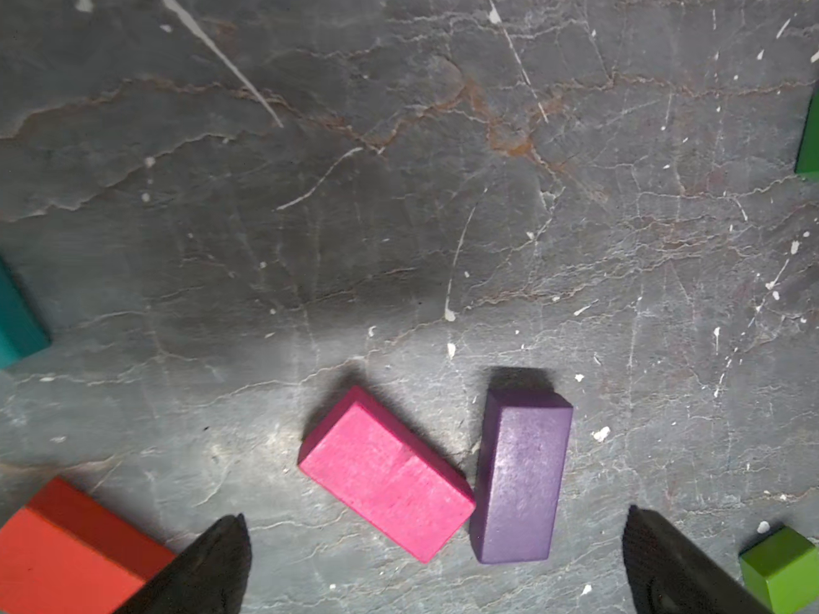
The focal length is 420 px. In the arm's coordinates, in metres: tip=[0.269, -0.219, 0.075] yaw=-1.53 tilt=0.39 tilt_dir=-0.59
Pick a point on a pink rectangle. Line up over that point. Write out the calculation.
Pink rectangle: pixel (386, 472)
Going straight down, the gripper lands at: (404, 443)
Error right in the image: about -0.006 m
Error up in the image: about -0.010 m
Image right, in the arm's axes = (cos(yaw), sin(yaw)) = (cos(-1.53), sin(-1.53)) = (0.041, -0.999)
Image up, in the arm's axes = (-sin(yaw), cos(yaw)) = (0.999, 0.041)
Move = error right * image right + error up * image up = -0.006 * (0.041, -0.999) + (-0.010) * (0.999, 0.041) = (-0.010, 0.006) m
Goal = tip + move = (0.269, -0.219) + (-0.010, 0.006) = (0.259, -0.213) m
Length of the move = sqrt((-0.010)^2 + 0.006^2) = 0.012 m
Already lined up (within 0.02 m)? 0.012 < 0.02, so yes
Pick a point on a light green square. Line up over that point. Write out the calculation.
Light green square: pixel (782, 569)
Going straight down, the gripper lands at: (404, 443)
Error right in the image: about 0.176 m
Error up in the image: about -0.078 m
Image right, in the arm's axes = (cos(yaw), sin(yaw)) = (cos(-1.53), sin(-1.53)) = (0.041, -0.999)
Image up, in the arm's axes = (-sin(yaw), cos(yaw)) = (0.999, 0.041)
Move = error right * image right + error up * image up = 0.176 * (0.041, -0.999) + (-0.078) * (0.999, 0.041) = (-0.071, -0.179) m
Goal = tip + move = (0.269, -0.219) + (-0.071, -0.179) = (0.198, -0.398) m
Length of the move = sqrt((-0.071)^2 + (-0.179)^2) = 0.193 m
Already lined up (within 0.02 m)? 0.193 >= 0.02, so no
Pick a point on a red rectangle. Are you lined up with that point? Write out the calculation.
Red rectangle: pixel (57, 564)
Going straight down, the gripper lands at: (404, 443)
Error right in the image: about -0.104 m
Error up in the image: about -0.026 m
Image right, in the arm's axes = (cos(yaw), sin(yaw)) = (cos(-1.53), sin(-1.53)) = (0.041, -0.999)
Image up, in the arm's axes = (-sin(yaw), cos(yaw)) = (0.999, 0.041)
Move = error right * image right + error up * image up = -0.104 * (0.041, -0.999) + (-0.026) * (0.999, 0.041) = (-0.030, 0.103) m
Goal = tip + move = (0.269, -0.219) + (-0.030, 0.103) = (0.239, -0.116) m
Length of the move = sqrt((-0.030)^2 + 0.103^2) = 0.107 m
Lined up (within 0.02 m)? 0.107 >= 0.02, so no
